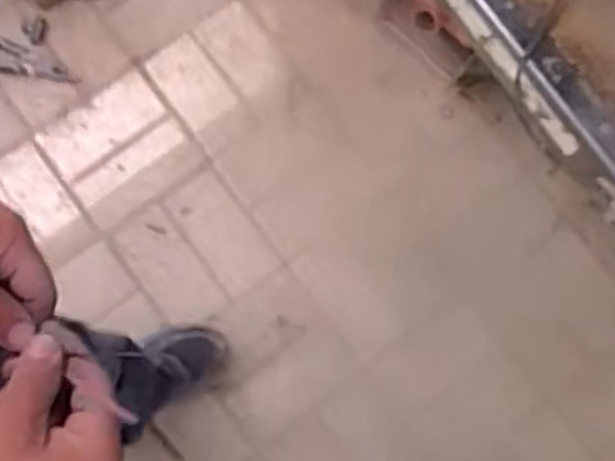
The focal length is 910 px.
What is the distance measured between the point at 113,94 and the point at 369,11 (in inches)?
17.08

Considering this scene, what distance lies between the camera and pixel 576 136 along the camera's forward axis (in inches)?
46.51

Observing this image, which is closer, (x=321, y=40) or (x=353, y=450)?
(x=353, y=450)

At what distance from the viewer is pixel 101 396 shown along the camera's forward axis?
452 millimetres

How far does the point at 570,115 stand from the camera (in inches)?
46.16

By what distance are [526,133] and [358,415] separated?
50.6 cm

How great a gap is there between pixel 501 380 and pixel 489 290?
0.437 feet

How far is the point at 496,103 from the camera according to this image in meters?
1.435

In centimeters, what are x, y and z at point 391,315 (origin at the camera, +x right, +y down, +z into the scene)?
(12.6, 12.7, 137.5)

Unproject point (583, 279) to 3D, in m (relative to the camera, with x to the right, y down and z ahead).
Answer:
(0.413, 0.073, 1.386)

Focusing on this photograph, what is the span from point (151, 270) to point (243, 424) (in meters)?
0.266

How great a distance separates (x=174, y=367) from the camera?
1.291 metres

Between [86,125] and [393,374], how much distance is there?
0.602 meters

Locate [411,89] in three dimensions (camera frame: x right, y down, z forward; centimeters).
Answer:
(16.3, -22.1, 142.8)

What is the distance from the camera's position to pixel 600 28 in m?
1.170

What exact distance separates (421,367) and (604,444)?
0.934 feet

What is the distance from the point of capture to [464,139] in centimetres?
143.1

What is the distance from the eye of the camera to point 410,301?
137.7cm

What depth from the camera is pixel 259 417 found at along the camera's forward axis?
4.430 ft
